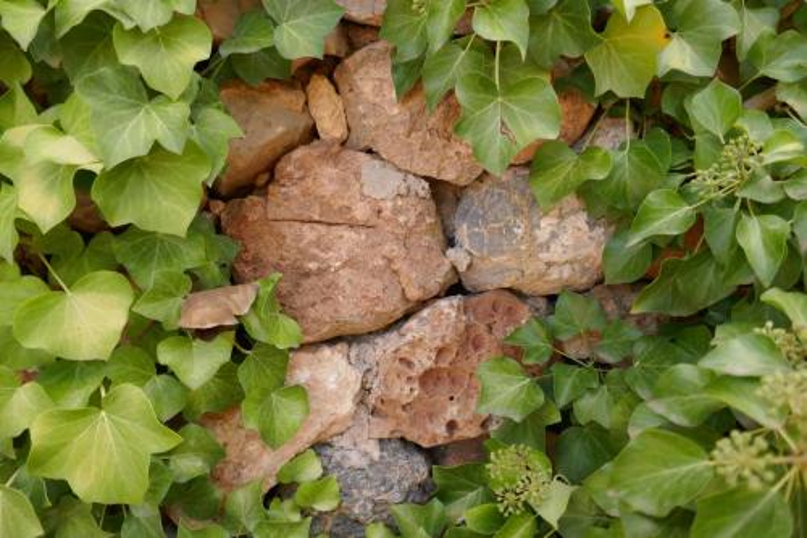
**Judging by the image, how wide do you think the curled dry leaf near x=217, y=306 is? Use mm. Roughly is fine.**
Approx. 22 mm

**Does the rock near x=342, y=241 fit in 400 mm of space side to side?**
Yes

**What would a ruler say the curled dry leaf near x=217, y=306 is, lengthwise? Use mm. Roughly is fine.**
Approx. 51 mm

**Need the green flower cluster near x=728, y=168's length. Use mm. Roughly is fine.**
Approx. 48 mm

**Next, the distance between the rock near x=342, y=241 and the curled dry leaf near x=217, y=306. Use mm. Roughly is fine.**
Approx. 102 mm

